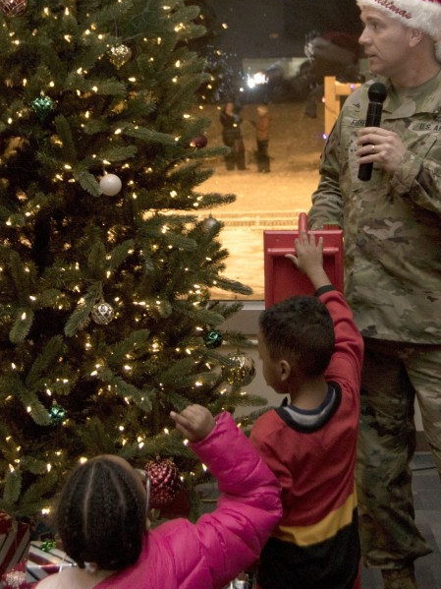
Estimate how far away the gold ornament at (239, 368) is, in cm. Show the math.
Edges: (239, 353), (239, 386)
True size ~ 10.9 cm
Size in the image = 386 - 353 = 33 px
Focal length ~ 940 px
Depth = focal length * true size / size in the image = 940 * 10.9 / 33 = 310.5 cm
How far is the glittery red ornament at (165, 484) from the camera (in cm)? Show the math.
Edges: (161, 459), (161, 509)
True size ~ 14.9 cm
Size in the image = 509 - 459 = 50 px
Depth = focal length * true size / size in the image = 940 * 14.9 / 50 = 280.1 cm
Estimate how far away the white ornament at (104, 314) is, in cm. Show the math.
Edges: (102, 301), (102, 325)
True size ~ 6.9 cm
Size in the image = 325 - 301 = 24 px
Depth = focal length * true size / size in the image = 940 * 6.9 / 24 = 270.2 cm
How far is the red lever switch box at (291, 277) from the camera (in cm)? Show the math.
Edges: (303, 212), (303, 295)
True size ~ 21.1 cm
Size in the image = 295 - 212 = 83 px
Depth = focal length * true size / size in the image = 940 * 21.1 / 83 = 239.0 cm
